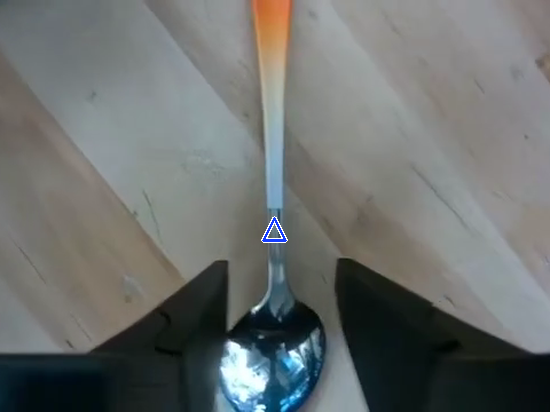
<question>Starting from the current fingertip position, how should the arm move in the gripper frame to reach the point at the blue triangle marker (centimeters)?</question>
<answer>0.2 centimeters left, 1.0 centimeters up, 0.9 centimeters forward</answer>
